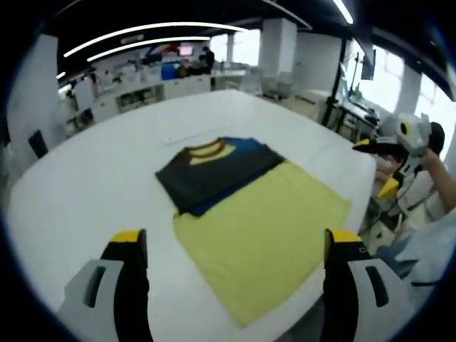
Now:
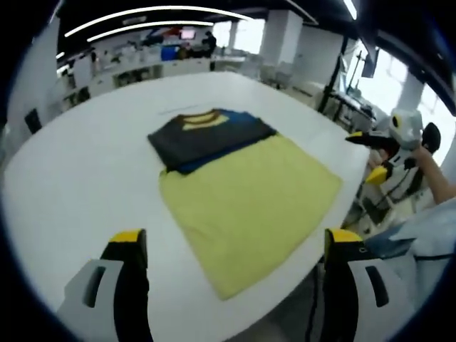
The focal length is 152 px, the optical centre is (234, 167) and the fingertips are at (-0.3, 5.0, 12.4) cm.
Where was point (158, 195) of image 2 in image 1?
[173, 239]
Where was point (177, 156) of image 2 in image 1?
[188, 196]
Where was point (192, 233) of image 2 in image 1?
[210, 275]
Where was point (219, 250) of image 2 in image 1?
[236, 287]
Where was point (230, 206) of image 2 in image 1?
[243, 246]
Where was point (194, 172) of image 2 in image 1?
[206, 213]
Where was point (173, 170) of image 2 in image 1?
[185, 212]
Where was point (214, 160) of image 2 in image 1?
[225, 198]
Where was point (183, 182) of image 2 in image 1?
[196, 224]
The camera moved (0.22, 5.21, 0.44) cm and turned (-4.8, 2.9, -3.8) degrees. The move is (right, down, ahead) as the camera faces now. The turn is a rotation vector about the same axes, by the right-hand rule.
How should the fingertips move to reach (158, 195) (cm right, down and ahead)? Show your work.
Same point in image 1: (173, 239)
Lens distortion: too large to triangulate
Depth ~ 23.8 cm
Right of the camera ~ -13.2 cm
Down from the camera ~ 4.9 cm
From the fingertips = (right, down, depth) - fingertips = (-13.2, 4.9, 23.8) - (-0.3, 5.0, 12.4) = (-12.9, -0.1, 11.4) cm
Is that point where the fingertips would close? no
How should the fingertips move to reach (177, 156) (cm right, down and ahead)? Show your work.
Same point in image 1: (188, 196)
Lens distortion: too large to triangulate
Depth ~ 29.9 cm
Right of the camera ~ -11.7 cm
Down from the camera ~ -2.3 cm
From the fingertips = (right, down, depth) - fingertips = (-11.7, -2.3, 29.9) - (-0.3, 5.0, 12.4) = (-11.4, -7.3, 17.5) cm
Is that point where the fingertips would close? no
